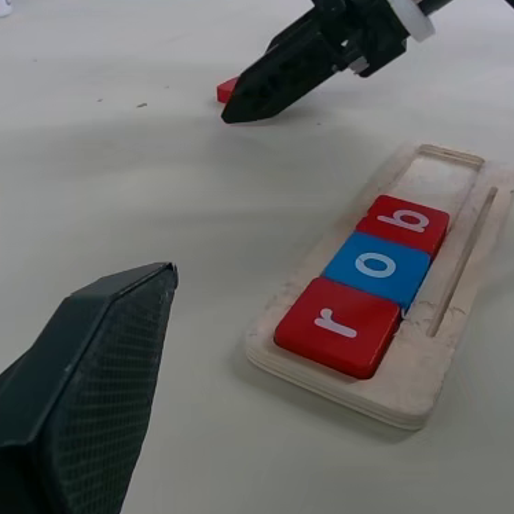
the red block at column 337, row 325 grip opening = 3.5 centimetres
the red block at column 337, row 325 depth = 18.1 centimetres
